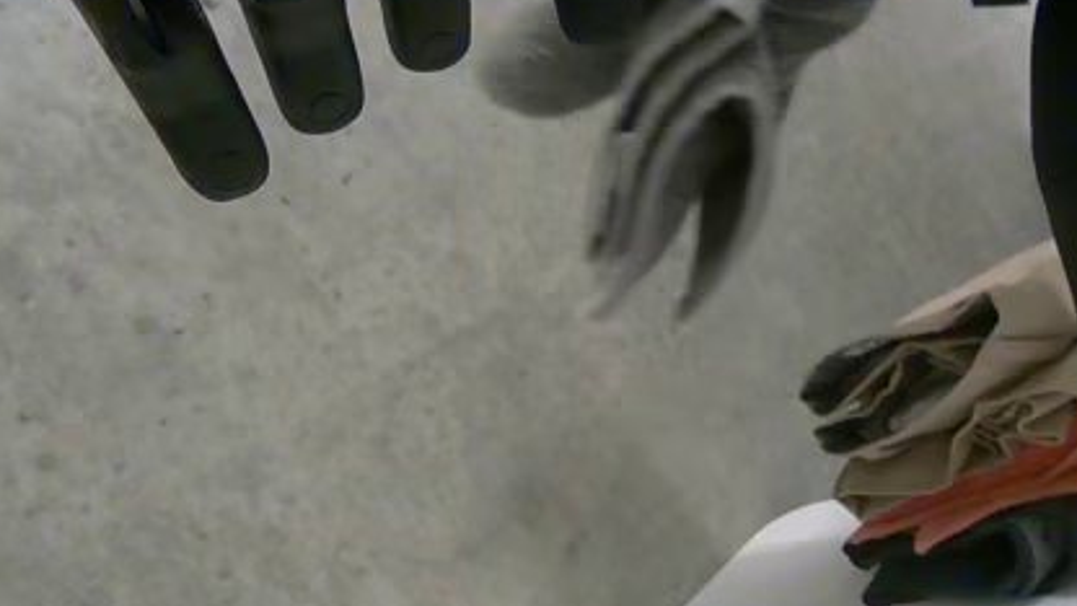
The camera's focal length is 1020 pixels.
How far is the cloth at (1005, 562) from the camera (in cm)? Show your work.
True span ≈ 4.7 cm
Opposite edges: (994, 517), (1013, 595)
Span in pixels = √((1013 - 994)² + (595 - 517)²) = 80 px
Distance = focal length · true span / span in pixels = 1020 · 4.7 / 80 = 59.9 cm
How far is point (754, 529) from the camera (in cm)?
98.5
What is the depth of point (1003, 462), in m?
0.589
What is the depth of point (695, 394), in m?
0.972
